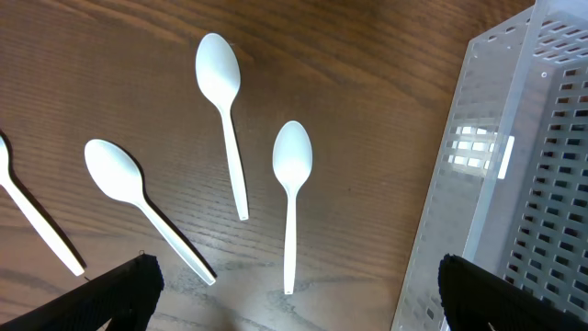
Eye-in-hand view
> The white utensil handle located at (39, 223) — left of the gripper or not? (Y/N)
Y
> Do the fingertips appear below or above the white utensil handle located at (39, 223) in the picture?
In the picture, the fingertips are below the white utensil handle located at (39, 223).
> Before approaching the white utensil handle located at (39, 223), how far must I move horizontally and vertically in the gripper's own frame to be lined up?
It's 22.5 centimetres to the left and 8.8 centimetres down in the gripper's frame.
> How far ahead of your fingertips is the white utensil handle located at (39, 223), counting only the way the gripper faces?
14.0 centimetres from the fingertips.
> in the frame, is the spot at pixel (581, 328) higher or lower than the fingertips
In the frame, the spot at pixel (581, 328) appears lower than the fingertips.
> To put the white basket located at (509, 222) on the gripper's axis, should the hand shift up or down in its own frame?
To aim directly at the white basket located at (509, 222), the end effector must shift, in its own frame, down.
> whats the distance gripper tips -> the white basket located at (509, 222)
Approximately 32.0 centimetres.
